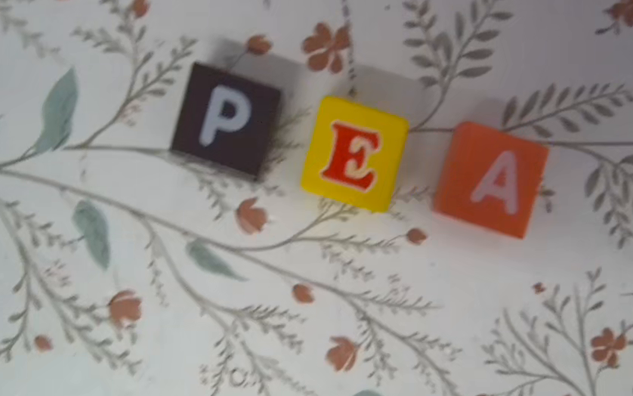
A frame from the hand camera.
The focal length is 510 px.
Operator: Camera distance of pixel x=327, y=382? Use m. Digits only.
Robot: 0.180
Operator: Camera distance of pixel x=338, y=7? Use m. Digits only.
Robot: 0.180
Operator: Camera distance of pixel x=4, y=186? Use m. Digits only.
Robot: 0.177
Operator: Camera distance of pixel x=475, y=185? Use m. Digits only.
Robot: 0.166
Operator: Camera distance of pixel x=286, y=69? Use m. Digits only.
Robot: 0.179
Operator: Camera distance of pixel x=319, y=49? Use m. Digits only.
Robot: 0.180
